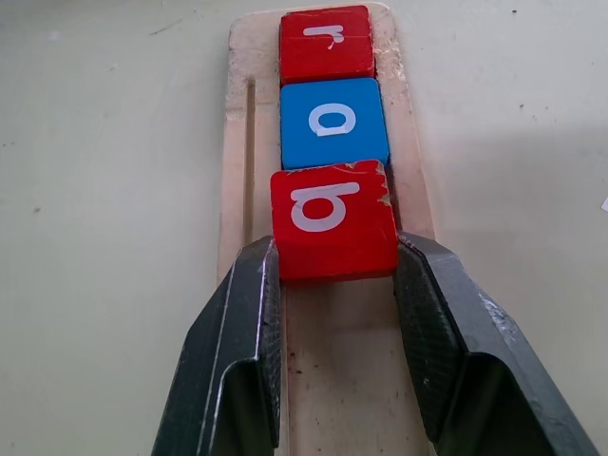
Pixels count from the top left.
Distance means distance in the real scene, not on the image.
The vector from the point at (168, 269) to the point at (244, 137) has a length of 5.0 centimeters.
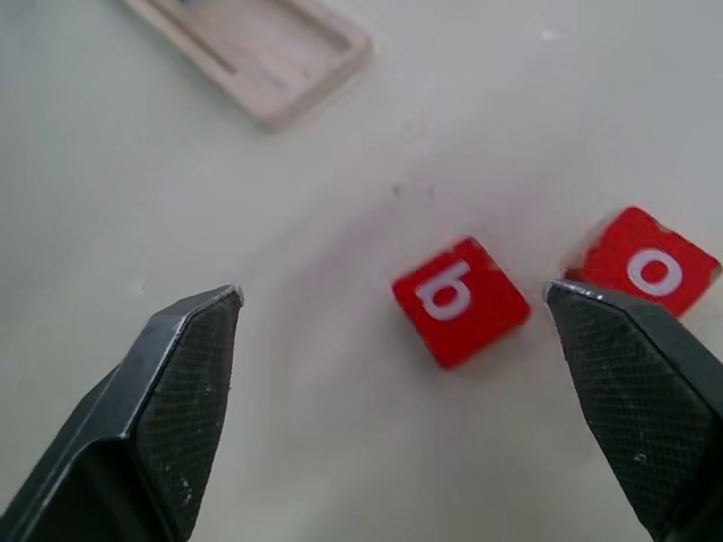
The vector from the point at (678, 457) to the point at (350, 230) has a length of 11.7 centimeters.
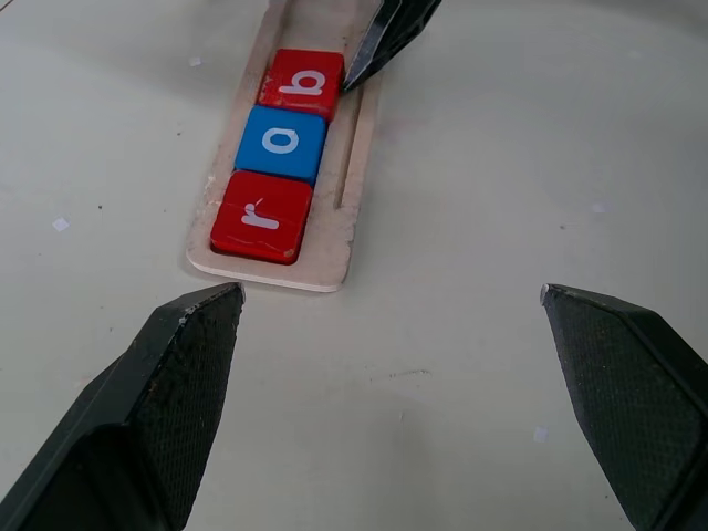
The vector from the point at (55, 179) to the point at (616, 425) has a length of 20.2 centimeters.
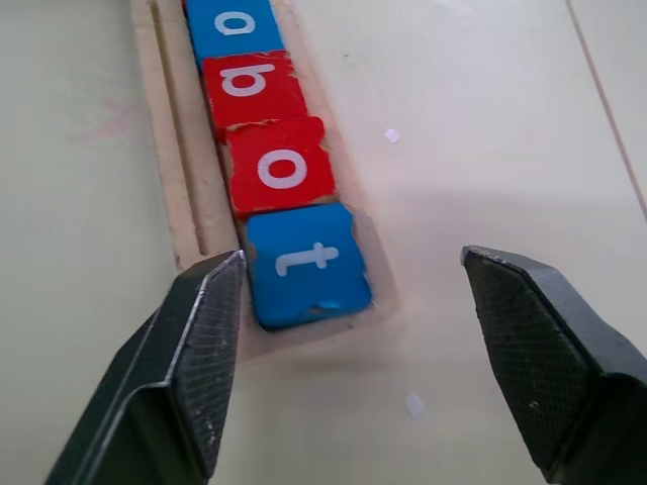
The vector from the point at (197, 229) to the point at (608, 115) has a length of 17.5 centimeters.
